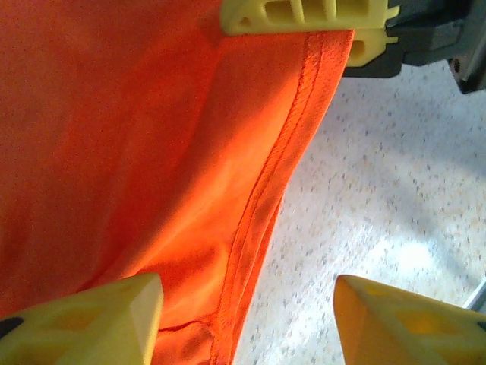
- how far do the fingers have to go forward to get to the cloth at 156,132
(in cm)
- 10.0 cm
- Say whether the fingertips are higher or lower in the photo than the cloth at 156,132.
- lower
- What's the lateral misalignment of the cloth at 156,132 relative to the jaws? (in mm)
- 54 mm left
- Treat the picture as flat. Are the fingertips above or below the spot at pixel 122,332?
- above
